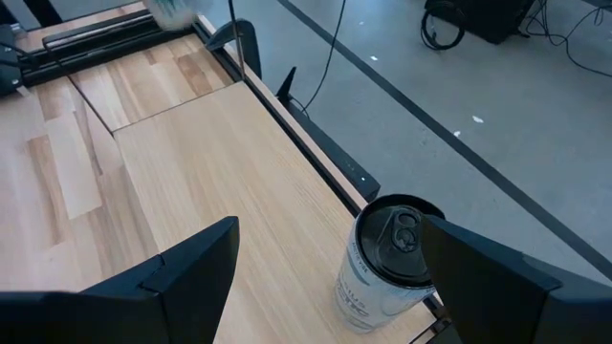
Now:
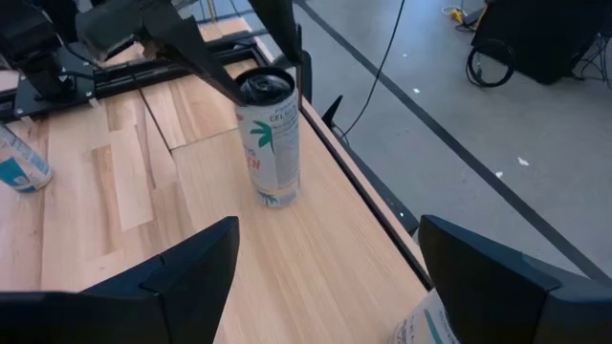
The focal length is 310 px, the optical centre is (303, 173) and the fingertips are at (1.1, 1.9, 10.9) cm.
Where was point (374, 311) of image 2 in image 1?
[322, 262]
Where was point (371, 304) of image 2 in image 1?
[319, 257]
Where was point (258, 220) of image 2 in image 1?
[207, 190]
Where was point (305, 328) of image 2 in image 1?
[258, 286]
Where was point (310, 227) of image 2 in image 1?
[258, 193]
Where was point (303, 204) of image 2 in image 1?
[251, 173]
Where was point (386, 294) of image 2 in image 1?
[333, 247]
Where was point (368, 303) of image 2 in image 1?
[316, 256]
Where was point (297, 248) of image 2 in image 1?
[247, 214]
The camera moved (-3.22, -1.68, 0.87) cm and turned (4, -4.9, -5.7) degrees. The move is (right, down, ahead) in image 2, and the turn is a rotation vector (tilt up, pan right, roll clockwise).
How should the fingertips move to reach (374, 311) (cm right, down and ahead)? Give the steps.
Same point in image 1: (322, 262)
Lens distortion: small
With the camera's turn undone = (322, 262) rotated by (-4, 4.9, 5.7) degrees = (339, 290)
Parallax in x = 339 − 374 = -35 px
Pixels from centre = 339 − 303 = 36 px
Depth = (focal length × move right − pixels from centre × move ahead) ÷ parallax = (310 × (-3.22) − 36 × 0.87) ÷ (-35) = (-998.2 − 31.32) ÷ (-35) = -1029.52 ÷ (-35) = 29.4 cm
Right of the camera = (x − centre x) × depth ÷ focal length = (374 − 303) × 29.4 ÷ 310 = 6.7 cm
Down from the camera = (y − centre y) × depth ÷ focal length = (311 − 173) × 29.4 ÷ 310 = 13.1 cm
From the fingertips = (right, down, depth) − fingertips = (6.7, 13.1, 29.4) − (1.1, 1.9, 10.9) = (5.6, 11.2, 18.5) cm
Between the fingers? no
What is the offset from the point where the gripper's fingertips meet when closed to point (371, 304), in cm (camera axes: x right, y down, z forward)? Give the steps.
Same point in image 1: (319, 257)
Lens distortion: small
With the camera's turn undone = (319, 257) rotated by (-4, 4.9, 5.7) degrees = (337, 284)
Parallax in x = 337 − 371 = -34 px
Pixels from centre = 337 − 303 = 34 px
Depth = (focal length × move right − pixels from centre × move ahead) ÷ parallax = (310 × (-3.22) − 34 × 0.87) ÷ (-34) = (-998.2 − 29.58) ÷ (-34) = -1027.78 ÷ (-34) = 30.2 cm
Right of the camera = (x − centre x) × depth ÷ focal length = (371 − 303) × 30.2 ÷ 310 = 6.6 cm
Down from the camera = (y − centre y) × depth ÷ focal length = (304 − 173) × 30.2 ÷ 310 = 12.8 cm
From the fingertips = (right, down, depth) − fingertips = (6.6, 12.8, 30.2) − (1.1, 1.9, 10.9) = (5.5, 10.9, 19.3) cm
Between the fingers? no
